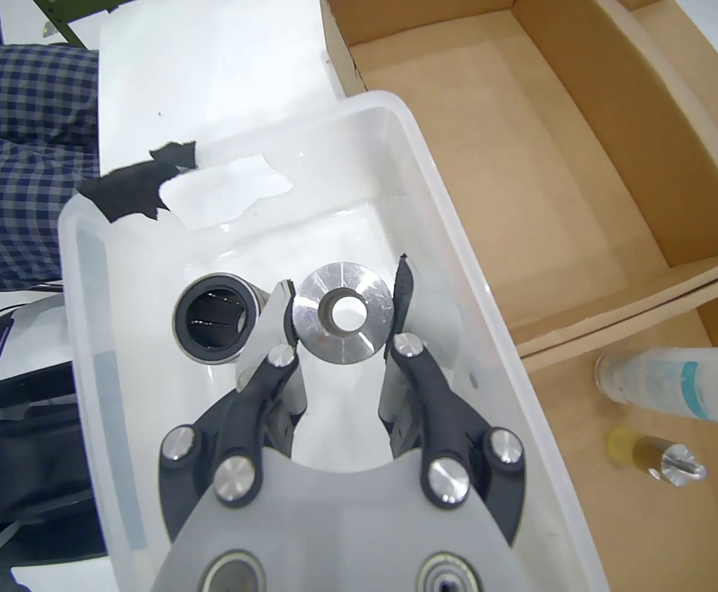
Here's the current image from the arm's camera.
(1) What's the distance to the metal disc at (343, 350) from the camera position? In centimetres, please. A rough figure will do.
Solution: 11 cm.
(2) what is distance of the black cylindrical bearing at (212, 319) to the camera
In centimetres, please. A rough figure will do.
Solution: 18 cm.
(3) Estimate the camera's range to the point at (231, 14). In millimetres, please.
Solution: 278 mm.
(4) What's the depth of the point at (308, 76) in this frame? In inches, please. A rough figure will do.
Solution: 10 in.
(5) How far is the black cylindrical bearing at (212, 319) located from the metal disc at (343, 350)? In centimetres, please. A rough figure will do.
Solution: 12 cm.
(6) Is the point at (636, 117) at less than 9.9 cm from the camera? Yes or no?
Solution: No.
